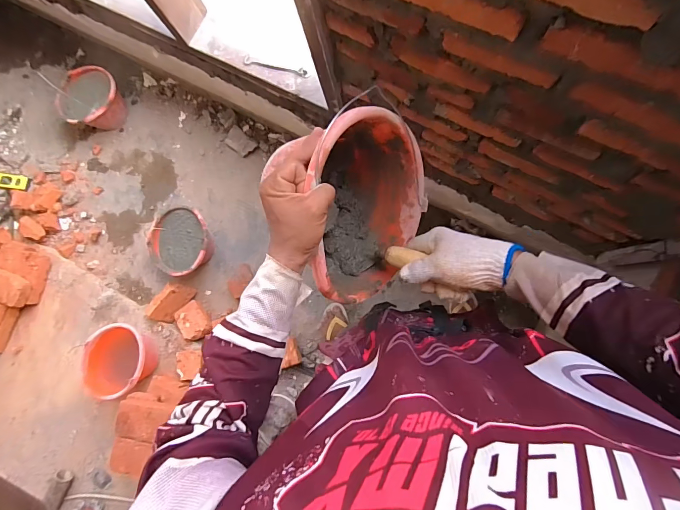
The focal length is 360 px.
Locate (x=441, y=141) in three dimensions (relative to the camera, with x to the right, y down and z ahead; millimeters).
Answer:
(255, -284, 908)

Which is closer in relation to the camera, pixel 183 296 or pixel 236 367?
pixel 236 367

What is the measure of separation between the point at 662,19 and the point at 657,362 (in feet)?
1.147

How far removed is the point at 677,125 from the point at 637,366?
371 mm

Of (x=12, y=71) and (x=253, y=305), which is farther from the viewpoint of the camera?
(x=12, y=71)

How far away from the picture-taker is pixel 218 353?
366mm

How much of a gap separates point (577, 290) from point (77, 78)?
193.3 centimetres

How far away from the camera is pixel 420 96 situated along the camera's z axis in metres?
0.751

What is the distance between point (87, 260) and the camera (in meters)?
1.614

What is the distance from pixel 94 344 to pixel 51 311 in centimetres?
38.0

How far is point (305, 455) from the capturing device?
9.26 inches

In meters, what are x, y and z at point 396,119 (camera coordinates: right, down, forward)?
(0.070, -0.169, 0.452)

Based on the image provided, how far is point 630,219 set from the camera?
804 mm

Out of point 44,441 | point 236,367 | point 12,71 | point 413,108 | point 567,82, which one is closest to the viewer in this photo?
point 236,367

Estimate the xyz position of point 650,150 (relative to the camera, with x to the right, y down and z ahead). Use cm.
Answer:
(47.0, -15.9, 54.7)

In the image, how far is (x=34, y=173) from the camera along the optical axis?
5.548 feet

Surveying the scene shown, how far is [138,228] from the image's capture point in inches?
61.80

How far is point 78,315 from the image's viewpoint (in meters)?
1.521

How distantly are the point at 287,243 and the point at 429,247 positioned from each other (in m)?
0.195

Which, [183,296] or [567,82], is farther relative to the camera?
[183,296]

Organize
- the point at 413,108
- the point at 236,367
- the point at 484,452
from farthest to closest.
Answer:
the point at 413,108 > the point at 236,367 > the point at 484,452

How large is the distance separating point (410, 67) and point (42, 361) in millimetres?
1833

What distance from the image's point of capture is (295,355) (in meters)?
1.356
